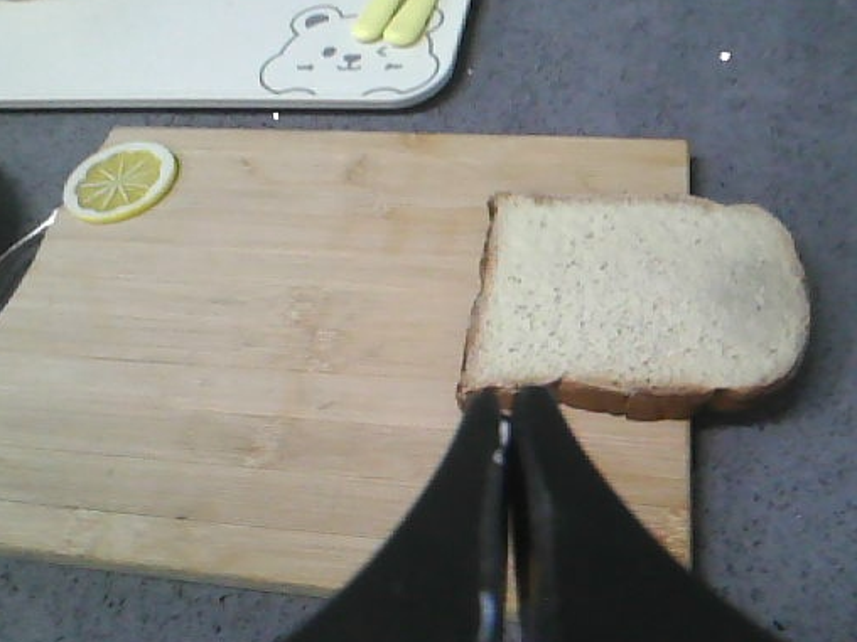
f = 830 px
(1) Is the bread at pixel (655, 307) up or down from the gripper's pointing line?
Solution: Shift down.
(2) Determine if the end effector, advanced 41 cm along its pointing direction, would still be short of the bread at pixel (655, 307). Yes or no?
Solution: No.
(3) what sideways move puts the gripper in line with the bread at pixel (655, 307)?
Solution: 59 mm right, approximately.
